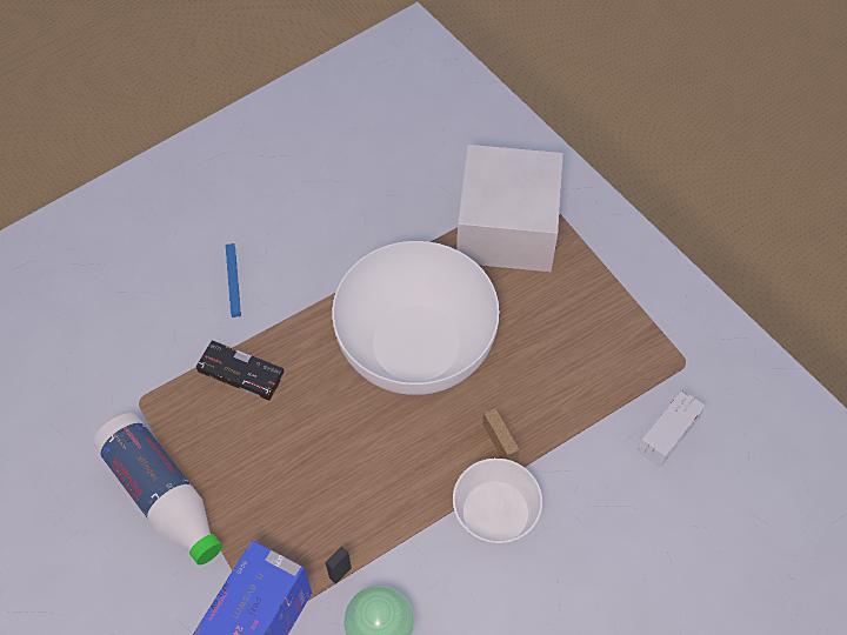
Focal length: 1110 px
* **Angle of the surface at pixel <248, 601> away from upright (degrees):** 90
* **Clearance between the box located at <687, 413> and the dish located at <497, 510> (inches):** 4.8
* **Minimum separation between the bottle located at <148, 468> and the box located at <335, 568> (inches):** 4.2
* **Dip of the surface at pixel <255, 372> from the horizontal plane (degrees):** 0
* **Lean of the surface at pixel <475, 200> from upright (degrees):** 90
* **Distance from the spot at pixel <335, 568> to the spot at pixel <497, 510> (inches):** 7.1
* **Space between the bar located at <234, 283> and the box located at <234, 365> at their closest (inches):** 1.6
